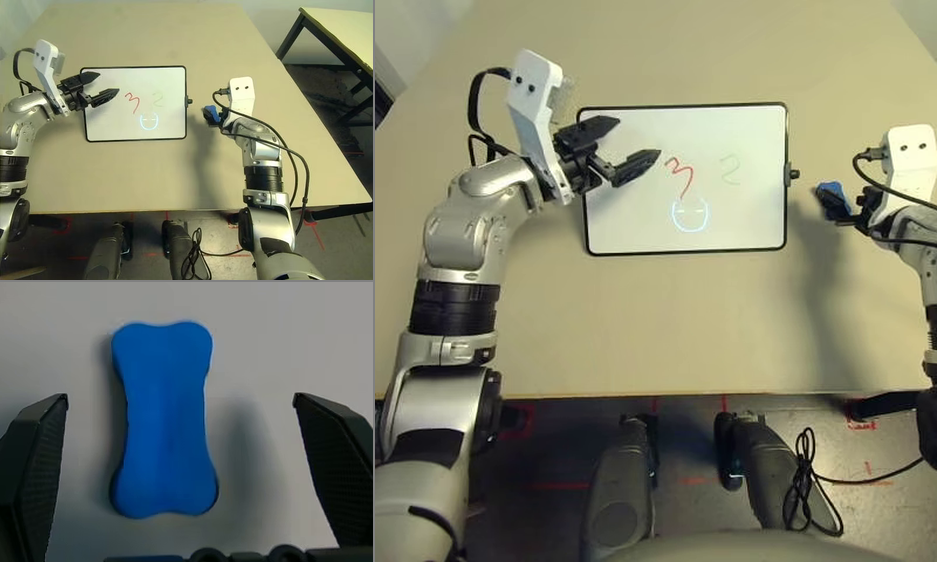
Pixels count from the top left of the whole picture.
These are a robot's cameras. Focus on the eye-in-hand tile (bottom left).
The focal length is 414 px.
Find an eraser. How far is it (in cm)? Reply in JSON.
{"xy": [165, 420], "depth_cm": 15.7}
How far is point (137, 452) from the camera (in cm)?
15.3
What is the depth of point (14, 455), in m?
0.093
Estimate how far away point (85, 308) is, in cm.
17.5
